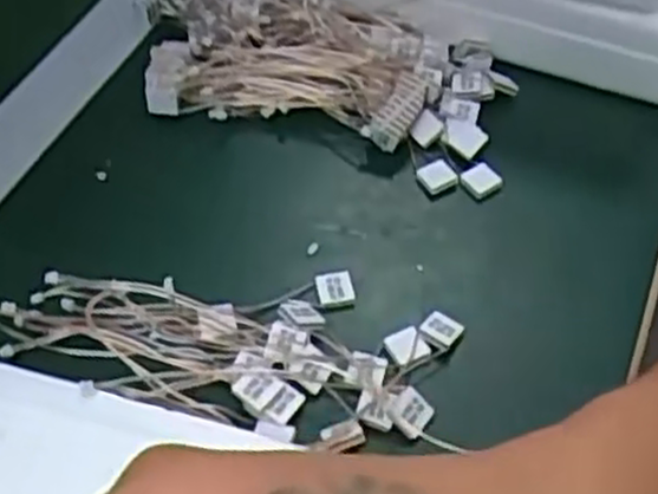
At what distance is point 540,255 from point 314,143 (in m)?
0.124

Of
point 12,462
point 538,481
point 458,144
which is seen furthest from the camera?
point 458,144

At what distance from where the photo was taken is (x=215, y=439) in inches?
13.94

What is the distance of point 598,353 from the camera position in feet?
1.467

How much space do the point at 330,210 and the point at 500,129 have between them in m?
0.100

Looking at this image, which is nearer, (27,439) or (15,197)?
(27,439)

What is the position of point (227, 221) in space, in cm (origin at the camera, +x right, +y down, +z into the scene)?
(-5.0, -1.3, 46.5)

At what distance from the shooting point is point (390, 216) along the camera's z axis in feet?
1.449

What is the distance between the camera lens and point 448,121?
0.470 meters

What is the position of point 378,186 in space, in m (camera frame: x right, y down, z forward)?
(0.024, -0.030, 0.456)

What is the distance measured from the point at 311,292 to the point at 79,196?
0.401 ft

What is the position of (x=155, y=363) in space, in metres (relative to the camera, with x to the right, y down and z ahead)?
(-0.069, 0.046, 0.382)

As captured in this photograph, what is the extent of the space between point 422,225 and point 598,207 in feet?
0.303

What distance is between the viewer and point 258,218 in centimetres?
46.6

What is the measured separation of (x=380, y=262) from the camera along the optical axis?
425 millimetres

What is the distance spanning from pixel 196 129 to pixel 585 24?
20.4 centimetres

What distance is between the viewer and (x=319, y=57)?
1.548 ft

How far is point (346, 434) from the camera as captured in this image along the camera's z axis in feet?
1.200

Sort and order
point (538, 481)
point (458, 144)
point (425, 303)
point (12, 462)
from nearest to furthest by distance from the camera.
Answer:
point (538, 481) → point (12, 462) → point (425, 303) → point (458, 144)

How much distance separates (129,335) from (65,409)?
0.157 ft

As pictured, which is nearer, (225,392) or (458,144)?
(225,392)

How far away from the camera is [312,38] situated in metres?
0.482

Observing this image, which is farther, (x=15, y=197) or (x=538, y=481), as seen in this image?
(x=15, y=197)
